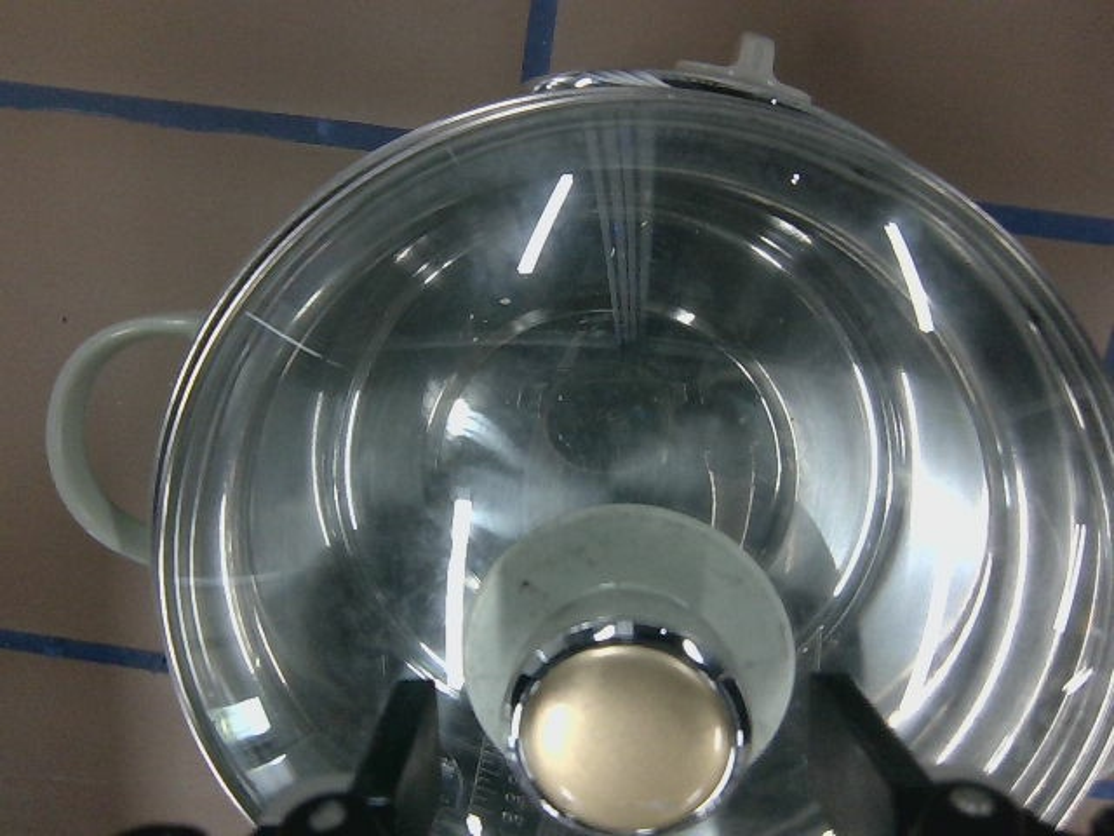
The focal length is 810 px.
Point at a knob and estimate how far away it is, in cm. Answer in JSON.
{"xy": [627, 741], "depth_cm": 14.3}
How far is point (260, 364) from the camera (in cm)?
19.0
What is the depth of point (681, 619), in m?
0.148
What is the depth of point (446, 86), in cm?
30.5
